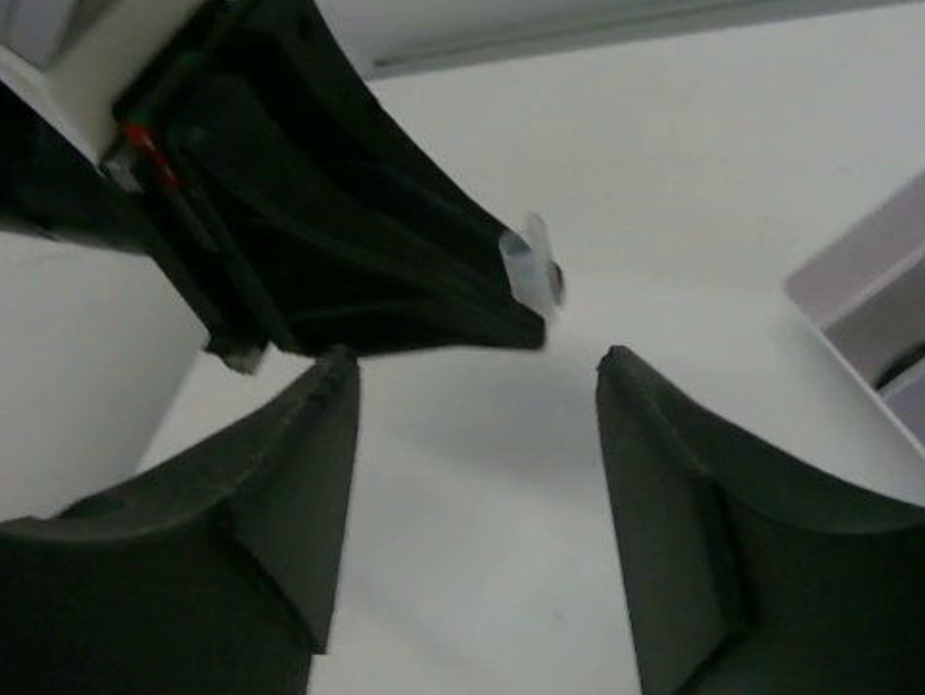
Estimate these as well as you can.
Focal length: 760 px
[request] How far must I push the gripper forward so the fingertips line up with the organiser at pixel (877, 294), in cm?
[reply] 10.8
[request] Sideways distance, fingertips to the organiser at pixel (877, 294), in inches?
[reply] right: 6.4
